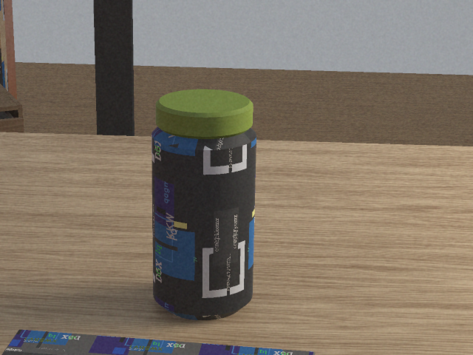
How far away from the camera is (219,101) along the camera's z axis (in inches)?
23.91

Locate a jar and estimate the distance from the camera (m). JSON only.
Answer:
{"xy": [203, 203], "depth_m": 0.597}

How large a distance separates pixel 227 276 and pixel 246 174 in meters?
0.061

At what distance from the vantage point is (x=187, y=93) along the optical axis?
2.044 ft

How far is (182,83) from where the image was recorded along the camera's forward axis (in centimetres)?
469.0

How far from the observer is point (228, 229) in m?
0.607

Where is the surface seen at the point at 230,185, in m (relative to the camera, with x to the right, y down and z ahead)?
(-0.003, 0.004, 0.598)

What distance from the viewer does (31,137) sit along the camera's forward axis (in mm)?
965

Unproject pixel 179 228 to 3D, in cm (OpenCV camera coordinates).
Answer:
(-3.2, 2.9, 60.5)

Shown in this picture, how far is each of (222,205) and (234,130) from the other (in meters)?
0.043

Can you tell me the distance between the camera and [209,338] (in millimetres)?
607

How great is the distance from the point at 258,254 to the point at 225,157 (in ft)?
0.477

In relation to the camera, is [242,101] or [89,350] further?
[242,101]

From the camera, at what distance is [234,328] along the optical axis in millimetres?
619

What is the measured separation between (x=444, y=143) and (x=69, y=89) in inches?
63.90

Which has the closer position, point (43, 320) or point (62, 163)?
point (43, 320)

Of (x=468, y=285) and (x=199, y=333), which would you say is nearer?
(x=199, y=333)

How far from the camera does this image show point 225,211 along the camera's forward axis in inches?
23.69
